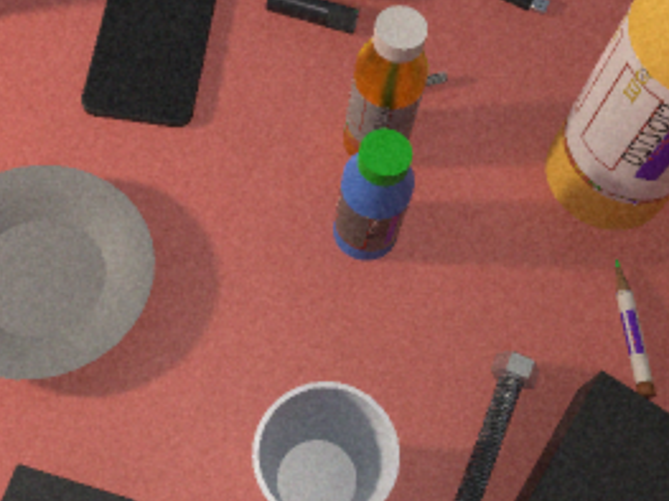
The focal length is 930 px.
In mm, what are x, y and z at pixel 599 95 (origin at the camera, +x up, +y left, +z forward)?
(91, -156, 544)

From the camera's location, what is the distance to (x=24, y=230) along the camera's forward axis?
58.8 centimetres

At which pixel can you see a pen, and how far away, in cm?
[634,336], 58.6 cm

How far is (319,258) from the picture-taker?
1.973 ft

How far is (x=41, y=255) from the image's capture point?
58.2cm

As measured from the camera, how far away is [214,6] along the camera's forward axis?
2.205ft

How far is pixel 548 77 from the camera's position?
2.212ft

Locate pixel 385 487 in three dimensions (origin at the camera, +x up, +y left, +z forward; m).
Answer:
(-0.120, -0.026, 0.468)

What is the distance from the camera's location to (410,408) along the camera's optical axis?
56.6 cm

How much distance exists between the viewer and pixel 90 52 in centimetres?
65.0

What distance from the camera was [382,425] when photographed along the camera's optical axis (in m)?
0.484
